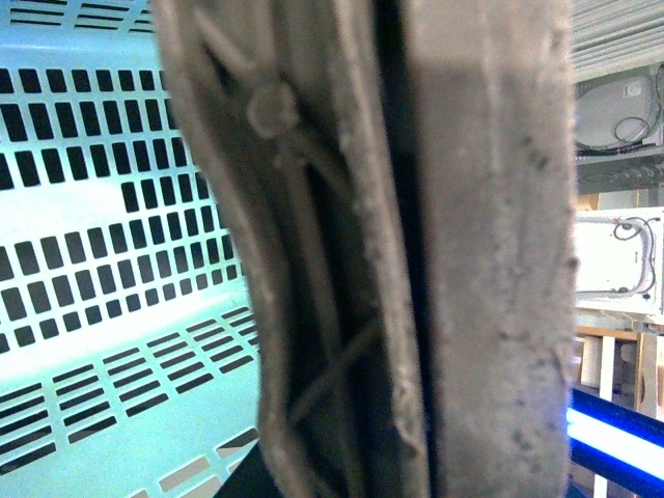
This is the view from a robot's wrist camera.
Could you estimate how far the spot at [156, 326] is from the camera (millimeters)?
310 millimeters
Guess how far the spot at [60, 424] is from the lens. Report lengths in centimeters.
23.2 centimeters
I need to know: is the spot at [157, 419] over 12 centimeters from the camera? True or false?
true
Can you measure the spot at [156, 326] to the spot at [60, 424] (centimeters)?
9.1 centimeters
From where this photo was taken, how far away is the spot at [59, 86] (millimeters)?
238 millimeters
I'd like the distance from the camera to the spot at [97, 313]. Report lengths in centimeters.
28.4 centimeters
